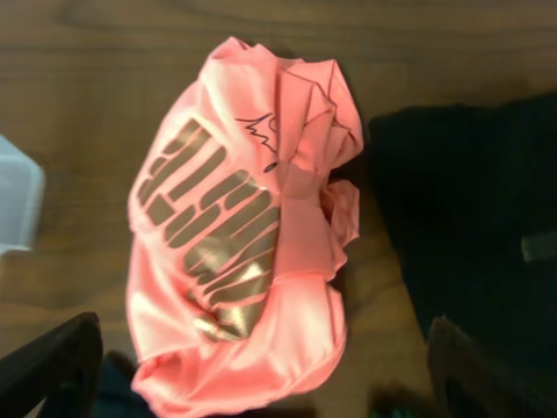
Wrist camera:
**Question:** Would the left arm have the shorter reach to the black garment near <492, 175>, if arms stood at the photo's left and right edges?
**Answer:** no

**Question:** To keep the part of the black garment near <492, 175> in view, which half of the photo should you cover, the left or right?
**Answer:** left

